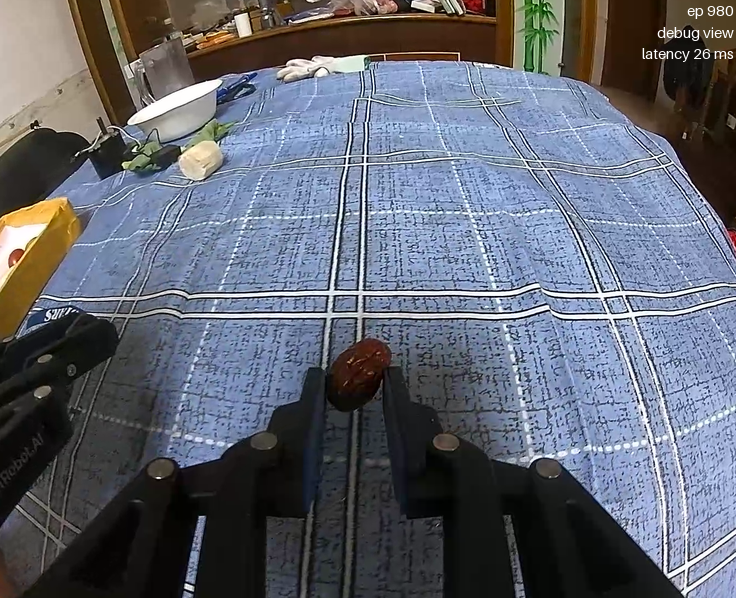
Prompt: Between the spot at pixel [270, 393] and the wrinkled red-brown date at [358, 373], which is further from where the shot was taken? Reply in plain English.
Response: Looks like the spot at pixel [270, 393].

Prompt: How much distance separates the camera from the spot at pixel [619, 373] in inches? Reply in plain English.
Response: I'd estimate 4.7 inches.

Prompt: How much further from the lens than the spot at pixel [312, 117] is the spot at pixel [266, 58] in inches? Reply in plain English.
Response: Estimated 14.3 inches.

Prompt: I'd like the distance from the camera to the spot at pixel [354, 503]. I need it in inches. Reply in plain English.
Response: Approximately 4.0 inches.

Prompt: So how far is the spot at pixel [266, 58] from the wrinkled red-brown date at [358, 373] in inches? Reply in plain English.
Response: ~35.2 inches

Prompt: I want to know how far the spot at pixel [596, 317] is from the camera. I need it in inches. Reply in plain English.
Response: Estimated at 5.5 inches.

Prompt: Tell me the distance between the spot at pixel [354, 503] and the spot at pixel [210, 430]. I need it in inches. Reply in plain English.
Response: It comes to 2.6 inches.

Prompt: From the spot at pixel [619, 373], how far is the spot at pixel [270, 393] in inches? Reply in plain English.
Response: Just about 6.1 inches.

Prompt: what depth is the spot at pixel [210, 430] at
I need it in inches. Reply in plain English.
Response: 4.8 inches or so.

